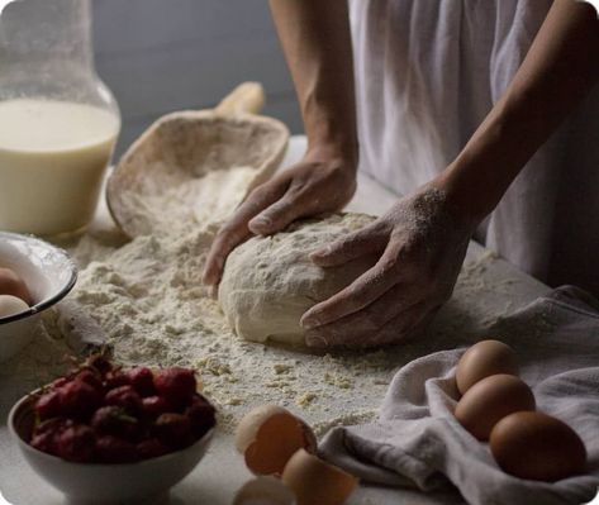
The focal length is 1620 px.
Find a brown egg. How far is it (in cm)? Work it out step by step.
Position in the image: (537, 447)
Edge pixels: (491, 436), (585, 460)
Span in pixels = √((585 - 491)² + (460 - 436)²) = 97 px
Physical span ≈ 5.7 cm
Distance from the camera = focal length · physical span / span in pixels = 1620 · 5.7 / 97 = 95.2 cm
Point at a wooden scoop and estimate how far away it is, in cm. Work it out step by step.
Position in the image: (196, 165)
Edge pixels: (112, 214), (275, 119)
Span in pixels = √((275 - 112)² + (214 - 119)²) = 189 px
Physical span ≈ 17.1 cm
Distance from the camera = focal length · physical span / span in pixels = 1620 · 17.1 / 189 = 146.6 cm
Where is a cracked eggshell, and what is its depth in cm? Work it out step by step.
Position in the image: (271, 438)
Edge pixels: (236, 446), (312, 430)
Span in pixels = √((312 - 236)² + (446 - 430)²) = 78 px
Physical span ≈ 4.7 cm
Distance from the camera = focal length · physical span / span in pixels = 1620 · 4.7 / 78 = 97.6 cm
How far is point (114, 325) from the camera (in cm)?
118.1
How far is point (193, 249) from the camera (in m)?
1.310
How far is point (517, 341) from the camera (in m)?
1.176
